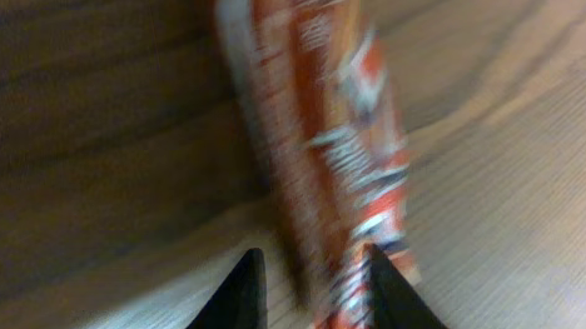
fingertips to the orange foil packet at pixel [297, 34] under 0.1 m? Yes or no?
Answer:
Yes.
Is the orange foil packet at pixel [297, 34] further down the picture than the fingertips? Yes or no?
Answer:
No.
